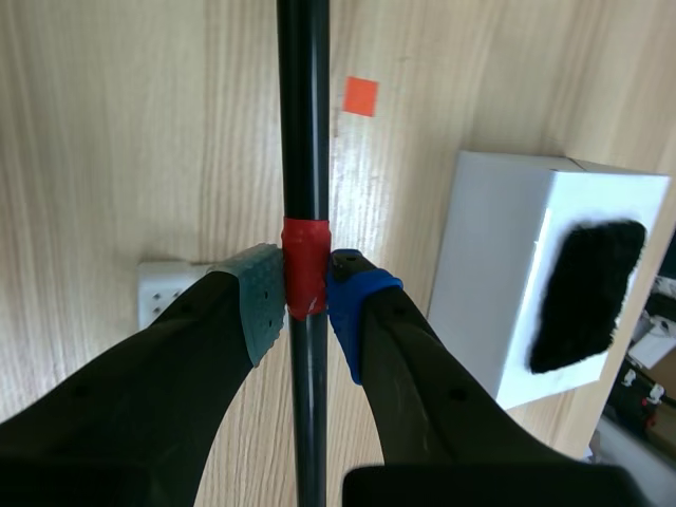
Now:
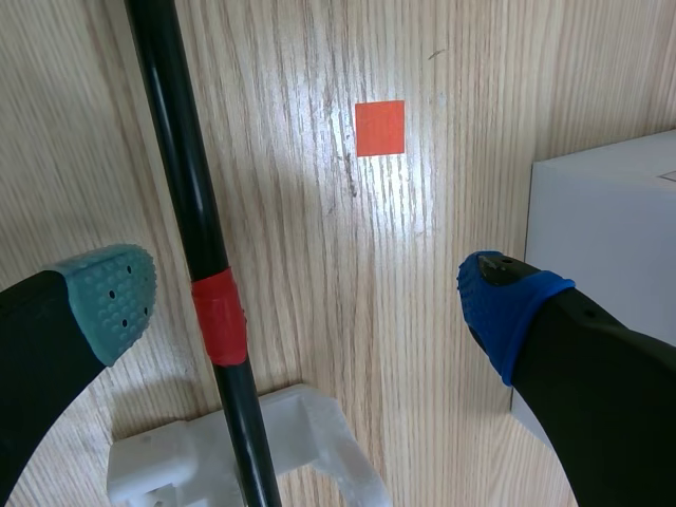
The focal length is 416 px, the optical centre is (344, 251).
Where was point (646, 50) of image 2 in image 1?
[543, 96]
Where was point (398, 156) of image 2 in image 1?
[369, 119]
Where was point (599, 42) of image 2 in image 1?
[511, 81]
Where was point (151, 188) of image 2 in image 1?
[213, 92]
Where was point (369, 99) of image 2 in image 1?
[356, 75]
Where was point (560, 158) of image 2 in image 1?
[477, 151]
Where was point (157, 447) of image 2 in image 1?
[173, 267]
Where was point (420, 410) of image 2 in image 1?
hidden
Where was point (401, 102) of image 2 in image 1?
[376, 83]
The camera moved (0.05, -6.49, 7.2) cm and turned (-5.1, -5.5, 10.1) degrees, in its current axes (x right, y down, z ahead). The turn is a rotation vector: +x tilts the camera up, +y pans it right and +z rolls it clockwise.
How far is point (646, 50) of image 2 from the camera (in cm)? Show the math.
Same point in image 1: (543, 96)
Lens distortion: small
With the camera's turn undone = (543, 96) rotated by (5.1, 5.5, -10.1) degrees = (567, 3)
Shift in x = 567 - 646 = -79 px
Pixels from centre = 567 - 344 = 223 px
Depth = (focal length * move right - pixels from centre * move ahead) / shift = (416 * 0.05 - 223 * 7.2) / (-79) = (20.8 - 1605.6) / (-79) = -1584.8 / (-79) = 20.1 cm
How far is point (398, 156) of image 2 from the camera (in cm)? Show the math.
Same point in image 1: (369, 119)
Lens distortion: small
With the camera's turn undone = (369, 119) rotated by (5.1, 5.5, -10.1) degrees = (383, 70)
Shift in y = 70 - 156 = -86 px
Pixels from centre = 70 - 251 = -181 px
Depth = (focal length * move down - pixels from centre * move ahead) / shift = (416 * (-6.49) - (-181) * 7.2) / (-86) = (-2699.84 - (-1303.2)) / (-86) = -1396.64 / (-86) = 16.2 cm
